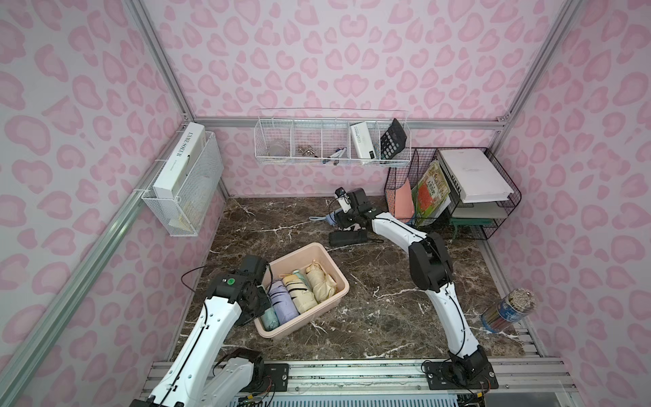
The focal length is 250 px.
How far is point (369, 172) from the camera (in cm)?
118.0
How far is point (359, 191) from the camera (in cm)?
84.9
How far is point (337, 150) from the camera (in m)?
1.012
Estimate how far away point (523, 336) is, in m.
0.837
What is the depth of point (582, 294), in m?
0.713
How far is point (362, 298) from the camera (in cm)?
90.8
